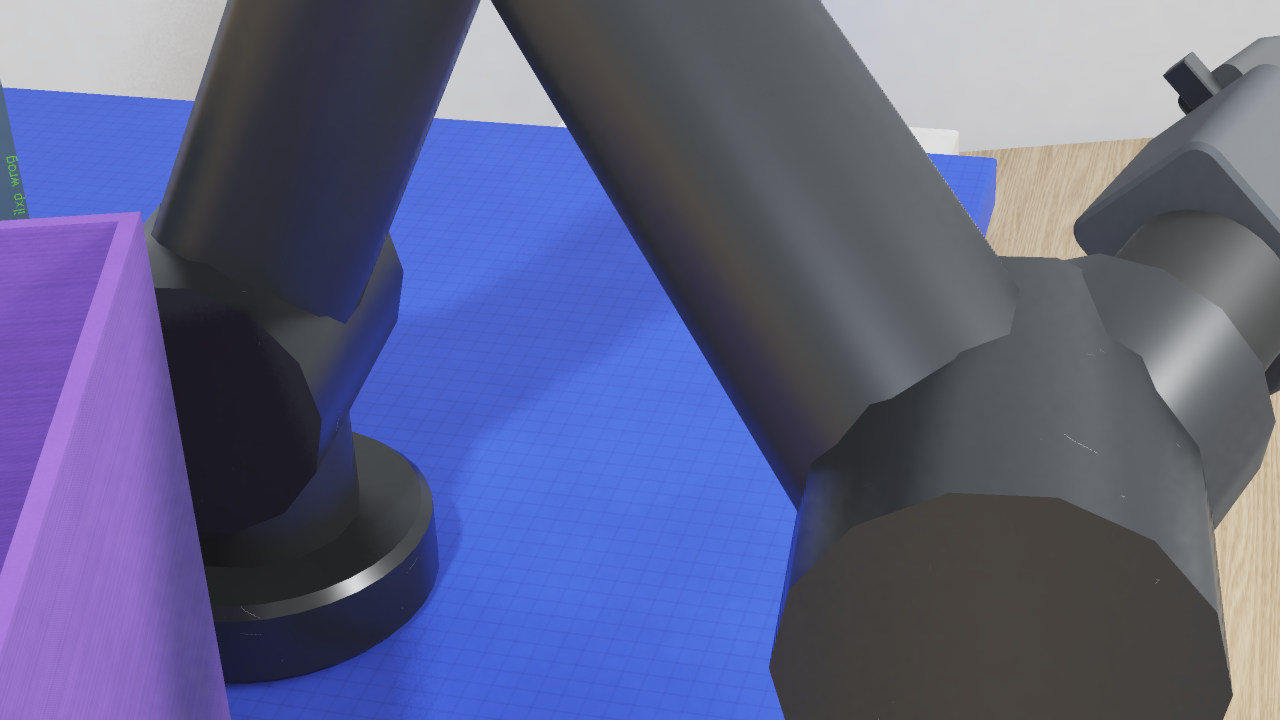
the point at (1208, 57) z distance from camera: 324.9 centimetres
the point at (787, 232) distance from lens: 52.2 centimetres
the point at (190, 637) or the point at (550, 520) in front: the point at (190, 637)
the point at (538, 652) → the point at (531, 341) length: 23.6 centimetres
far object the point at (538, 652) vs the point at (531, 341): the point at (531, 341)
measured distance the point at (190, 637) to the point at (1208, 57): 282.4 centimetres
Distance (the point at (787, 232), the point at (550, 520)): 37.1 centimetres
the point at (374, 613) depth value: 79.4 centimetres
